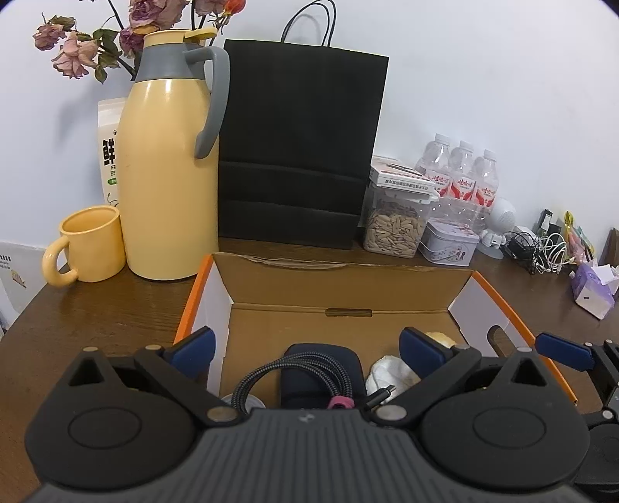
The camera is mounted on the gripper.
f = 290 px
* **the dark blue case @ [303, 385] camera range:** 0.21 metres
* **the point at [502, 78] camera range:** 0.44 metres
* **the yellow thermos jug @ [170, 174] camera range:** 0.29 metres
* **the tin @ [449, 244] camera range:** 0.49 metres
* **the point at [293, 59] camera range:** 0.36 metres
* **the open cardboard box @ [348, 286] camera range:** 0.33 metres
* **the black paper bag @ [298, 147] observed depth:** 0.42 metres
